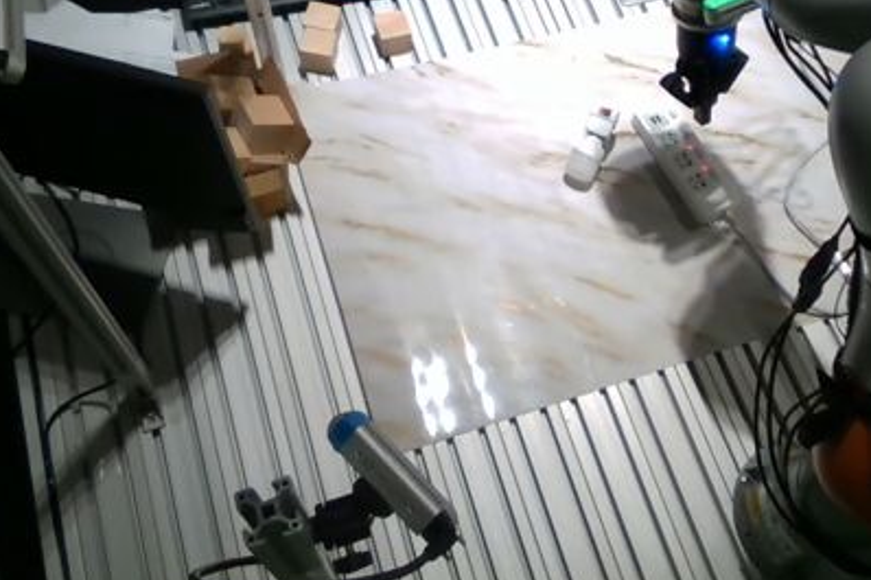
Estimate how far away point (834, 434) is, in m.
0.964
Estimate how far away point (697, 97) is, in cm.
129.8
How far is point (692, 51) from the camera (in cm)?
122.8
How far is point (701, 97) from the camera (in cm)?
129.6
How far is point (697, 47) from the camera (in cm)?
122.0
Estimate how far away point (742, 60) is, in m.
1.291
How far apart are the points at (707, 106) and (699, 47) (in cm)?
12.9
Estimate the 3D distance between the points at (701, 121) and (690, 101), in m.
0.050
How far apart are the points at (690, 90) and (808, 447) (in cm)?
51.3
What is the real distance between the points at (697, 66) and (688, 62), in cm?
1.7
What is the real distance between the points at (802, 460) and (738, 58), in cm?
53.9
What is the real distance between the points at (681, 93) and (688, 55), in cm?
5.4
